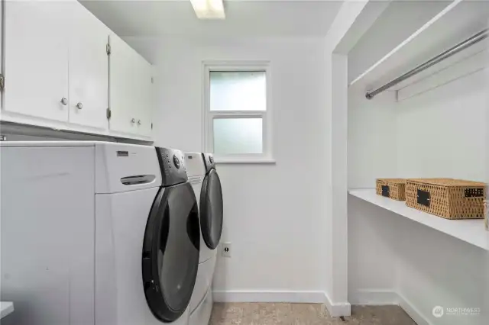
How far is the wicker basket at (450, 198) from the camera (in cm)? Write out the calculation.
Opposite edges: (405, 195), (484, 199)
Physical size ~ 34.3 cm
Size in the image = sqrt((484 - 405)**2 + (199 - 195)**2) = 79 px
Focal length ~ 250 px
Distance from the camera = focal length * physical size / size in the image = 250 * 34.3 / 79 = 108.5 cm
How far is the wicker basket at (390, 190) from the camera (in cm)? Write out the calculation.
Opposite edges: (375, 189), (405, 189)
Physical size ~ 19.2 cm
Size in the image = 405 - 375 = 30 px
Distance from the camera = focal length * physical size / size in the image = 250 * 19.2 / 30 = 160.0 cm
